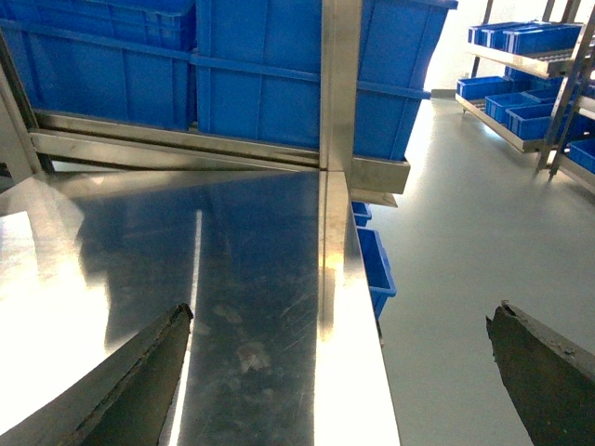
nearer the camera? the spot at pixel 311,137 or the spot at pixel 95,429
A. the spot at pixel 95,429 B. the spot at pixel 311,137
A.
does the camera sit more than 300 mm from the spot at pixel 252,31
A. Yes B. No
A.
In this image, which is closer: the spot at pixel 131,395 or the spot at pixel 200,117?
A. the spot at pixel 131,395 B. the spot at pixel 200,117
A.
